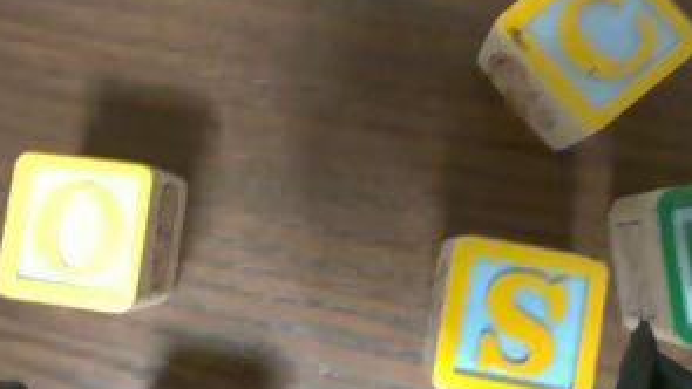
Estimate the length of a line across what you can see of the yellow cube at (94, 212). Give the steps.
True span ≈ 3.0 cm
Edge pixels: (82, 308), (101, 159)
Span in pixels = sqrt((101 - 82)^2 + (308 - 159)^2) = 150 px
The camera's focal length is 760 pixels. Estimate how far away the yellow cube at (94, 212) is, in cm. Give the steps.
Depth = focal length * true span / span in pixels = 760 * 3.0 / 150 = 15.2 cm
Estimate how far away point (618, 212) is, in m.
0.17
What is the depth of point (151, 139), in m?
0.19
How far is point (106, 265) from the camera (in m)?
0.15
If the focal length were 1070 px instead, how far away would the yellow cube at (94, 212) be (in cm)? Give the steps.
Depth = focal length * true span / span in pixels = 1070 * 3.0 / 150 = 21.4 cm
